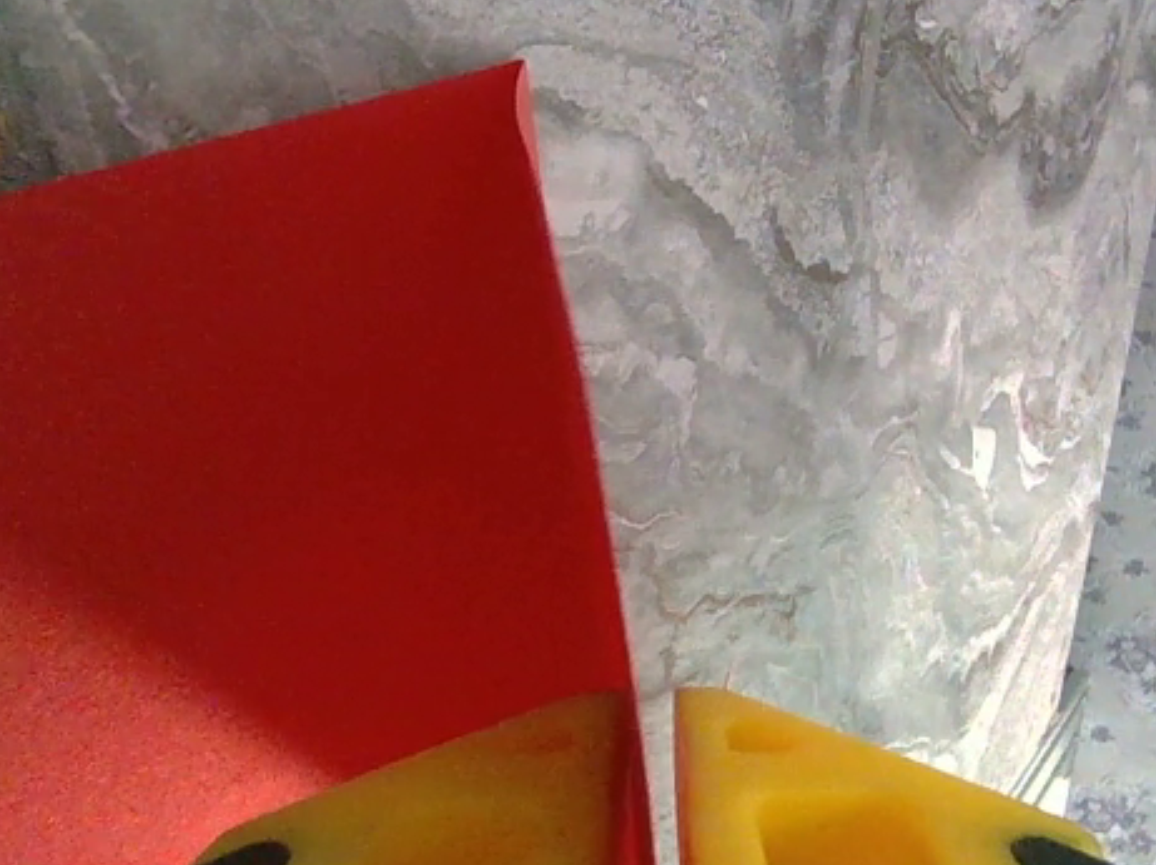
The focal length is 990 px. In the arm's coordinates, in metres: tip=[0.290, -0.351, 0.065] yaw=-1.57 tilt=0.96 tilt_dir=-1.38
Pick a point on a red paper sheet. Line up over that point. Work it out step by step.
Red paper sheet: at (209, 497)
Where the gripper would land: (336, 601)
Offset right in the image ≈ -0.014 m
Offset up in the image ≈ 0.018 m
Image right, in the arm's axes = (cos(yaw), sin(yaw)) = (cos(-1.57), sin(-1.57)) = (0.001, -1.000)
Image up, in the arm's axes = (-sin(yaw), cos(yaw)) = (1.000, 0.001)
Move = offset right * image right + offset up * image up = -0.014 * (0.001, -1.000) + 0.018 * (1.000, 0.001) = (0.018, 0.014) m
Goal = tip + move = (0.290, -0.351) + (0.018, 0.014) = (0.308, -0.337) m
Distance to move = sqrt(0.018^2 + 0.014^2) = 0.023 m
Lined up to begin with (within 0.02 m)? 0.023 >= 0.02, so no
